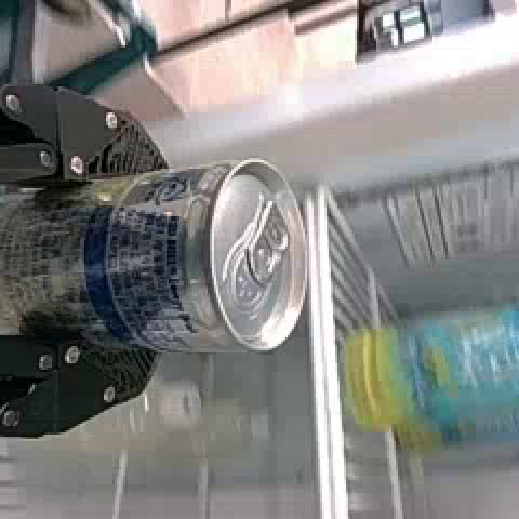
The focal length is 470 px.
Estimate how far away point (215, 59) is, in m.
1.522
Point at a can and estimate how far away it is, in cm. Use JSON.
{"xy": [150, 260], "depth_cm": 11.6}
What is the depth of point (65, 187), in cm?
14.1
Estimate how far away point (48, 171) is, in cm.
12.4
